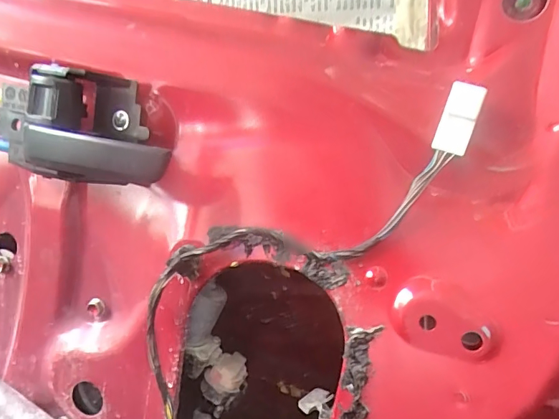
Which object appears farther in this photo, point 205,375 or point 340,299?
point 205,375

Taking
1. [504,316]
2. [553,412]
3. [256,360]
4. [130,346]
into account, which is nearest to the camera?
[504,316]

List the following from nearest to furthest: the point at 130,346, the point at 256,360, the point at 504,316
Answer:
the point at 504,316, the point at 130,346, the point at 256,360

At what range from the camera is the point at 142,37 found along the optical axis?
29.2 cm

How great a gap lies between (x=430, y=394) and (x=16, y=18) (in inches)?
15.00

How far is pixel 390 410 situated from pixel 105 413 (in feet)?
0.62

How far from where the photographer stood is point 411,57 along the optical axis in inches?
10.35

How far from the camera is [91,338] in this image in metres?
0.31

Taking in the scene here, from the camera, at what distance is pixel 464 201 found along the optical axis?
24.2 centimetres

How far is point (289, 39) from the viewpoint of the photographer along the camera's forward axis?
273 millimetres

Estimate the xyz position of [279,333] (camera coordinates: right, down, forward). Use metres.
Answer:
(0.000, 0.105, 0.383)

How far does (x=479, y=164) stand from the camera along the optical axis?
24.1cm

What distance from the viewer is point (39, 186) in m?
0.32

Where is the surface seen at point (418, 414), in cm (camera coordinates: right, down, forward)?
(7.2, 10.6, 23.5)

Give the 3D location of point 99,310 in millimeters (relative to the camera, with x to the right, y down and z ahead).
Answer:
(-125, 70, 316)

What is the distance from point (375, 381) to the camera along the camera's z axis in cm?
24.0

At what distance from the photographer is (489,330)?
0.744 feet

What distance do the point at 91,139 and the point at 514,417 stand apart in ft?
0.86

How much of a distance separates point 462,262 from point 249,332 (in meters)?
0.21

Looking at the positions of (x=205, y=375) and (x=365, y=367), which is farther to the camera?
(x=205, y=375)

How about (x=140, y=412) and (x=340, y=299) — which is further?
(x=140, y=412)

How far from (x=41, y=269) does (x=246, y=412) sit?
8.43 inches

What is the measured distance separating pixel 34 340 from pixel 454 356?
11.21 inches
